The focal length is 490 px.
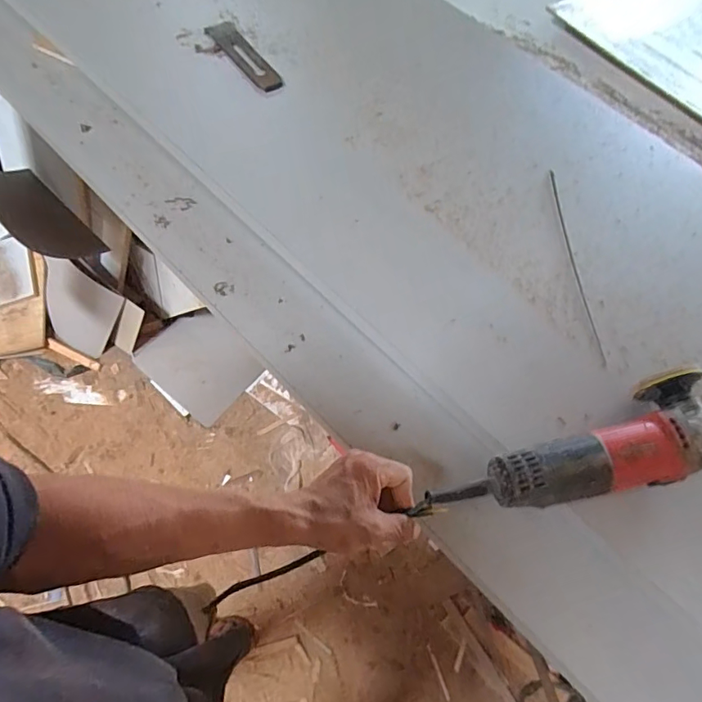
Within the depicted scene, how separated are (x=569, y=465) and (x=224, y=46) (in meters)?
0.796

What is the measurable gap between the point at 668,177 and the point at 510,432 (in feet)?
1.710

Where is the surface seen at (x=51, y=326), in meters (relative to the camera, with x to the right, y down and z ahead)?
(-0.858, -0.069, 1.407)

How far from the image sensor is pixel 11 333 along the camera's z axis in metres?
1.389

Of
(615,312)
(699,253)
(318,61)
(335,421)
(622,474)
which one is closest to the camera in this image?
(622,474)

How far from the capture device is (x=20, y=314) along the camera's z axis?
4.633ft

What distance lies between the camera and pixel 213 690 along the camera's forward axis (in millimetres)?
470

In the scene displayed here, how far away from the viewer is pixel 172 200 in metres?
0.675

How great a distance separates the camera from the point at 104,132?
733 mm

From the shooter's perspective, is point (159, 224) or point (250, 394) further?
point (250, 394)

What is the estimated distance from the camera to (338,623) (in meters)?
1.180

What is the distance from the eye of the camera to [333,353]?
1.936 feet

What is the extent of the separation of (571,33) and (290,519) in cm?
110.5

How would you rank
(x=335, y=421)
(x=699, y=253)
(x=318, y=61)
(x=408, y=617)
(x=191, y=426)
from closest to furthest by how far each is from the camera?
(x=335, y=421)
(x=699, y=253)
(x=318, y=61)
(x=408, y=617)
(x=191, y=426)

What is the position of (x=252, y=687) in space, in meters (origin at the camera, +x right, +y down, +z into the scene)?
(-0.219, 0.746, 1.090)

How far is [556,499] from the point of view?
0.460 metres

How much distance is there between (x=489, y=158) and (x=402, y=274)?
10.51 inches

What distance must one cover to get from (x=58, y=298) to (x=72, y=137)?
746 millimetres

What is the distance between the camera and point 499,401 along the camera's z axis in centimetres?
56.0

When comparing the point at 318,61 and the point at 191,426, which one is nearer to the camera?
the point at 318,61

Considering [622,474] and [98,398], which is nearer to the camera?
[622,474]

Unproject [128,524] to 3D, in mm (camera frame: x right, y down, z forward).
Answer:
(-165, 128, 365)

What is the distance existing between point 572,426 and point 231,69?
2.374ft
